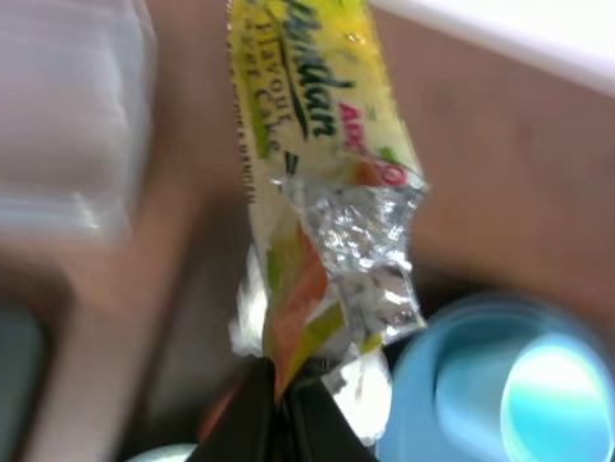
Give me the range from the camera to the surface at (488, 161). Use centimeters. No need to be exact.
39 centimeters
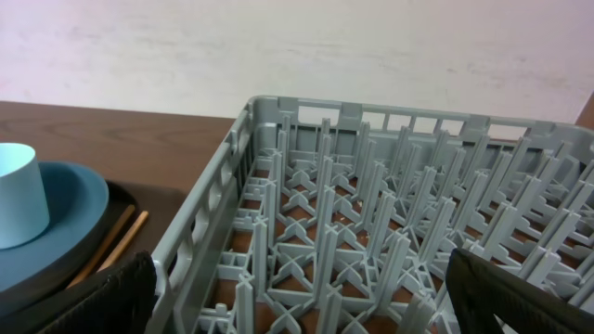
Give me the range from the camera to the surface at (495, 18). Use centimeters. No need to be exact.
50 centimeters
